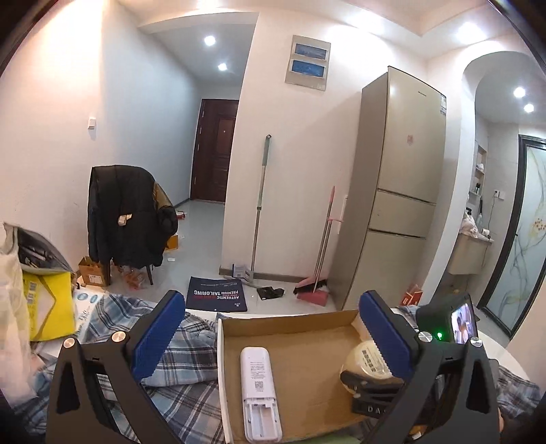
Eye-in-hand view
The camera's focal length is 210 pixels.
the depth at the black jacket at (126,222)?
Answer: Maybe 104.7 cm.
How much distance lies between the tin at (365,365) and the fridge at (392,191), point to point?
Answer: Looks like 116.0 cm.
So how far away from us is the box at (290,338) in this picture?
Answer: Roughly 29.9 cm.
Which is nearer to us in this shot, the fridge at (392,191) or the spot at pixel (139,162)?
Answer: Closer: the fridge at (392,191)
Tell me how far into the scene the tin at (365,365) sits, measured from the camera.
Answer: The depth is 18.5 cm.
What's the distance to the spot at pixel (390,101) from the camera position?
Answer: 91.5 cm.
